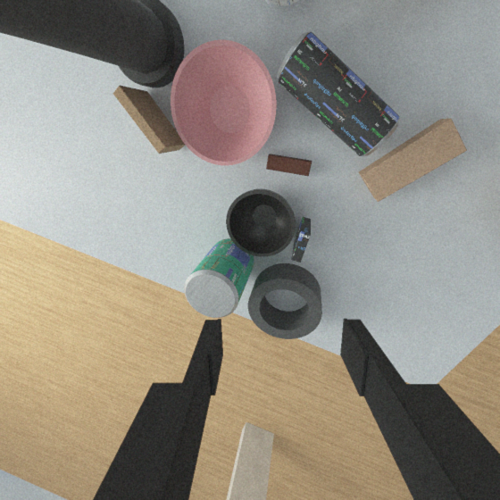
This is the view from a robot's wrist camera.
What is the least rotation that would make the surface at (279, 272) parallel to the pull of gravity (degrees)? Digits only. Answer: 0
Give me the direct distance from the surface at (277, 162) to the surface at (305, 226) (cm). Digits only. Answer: 9.1
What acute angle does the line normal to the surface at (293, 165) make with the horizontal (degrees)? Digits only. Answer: 90
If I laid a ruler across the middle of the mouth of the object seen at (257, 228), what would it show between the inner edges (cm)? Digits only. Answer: 8.5
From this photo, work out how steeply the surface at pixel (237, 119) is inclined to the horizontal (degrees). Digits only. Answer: 0
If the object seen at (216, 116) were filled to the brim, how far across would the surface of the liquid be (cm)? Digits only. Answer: 11.8
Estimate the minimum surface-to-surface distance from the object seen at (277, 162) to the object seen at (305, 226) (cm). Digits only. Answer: 5.9
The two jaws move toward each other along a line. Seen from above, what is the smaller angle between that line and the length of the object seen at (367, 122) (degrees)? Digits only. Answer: 39
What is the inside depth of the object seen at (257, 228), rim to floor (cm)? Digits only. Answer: 3.9
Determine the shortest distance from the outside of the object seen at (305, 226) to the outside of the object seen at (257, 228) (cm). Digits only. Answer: 0.5
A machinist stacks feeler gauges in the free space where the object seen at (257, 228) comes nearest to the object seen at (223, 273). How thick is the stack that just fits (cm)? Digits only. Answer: 0.8
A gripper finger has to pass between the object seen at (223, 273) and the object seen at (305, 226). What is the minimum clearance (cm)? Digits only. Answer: 6.8
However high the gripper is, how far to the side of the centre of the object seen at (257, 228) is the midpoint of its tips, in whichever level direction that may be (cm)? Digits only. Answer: 5.1
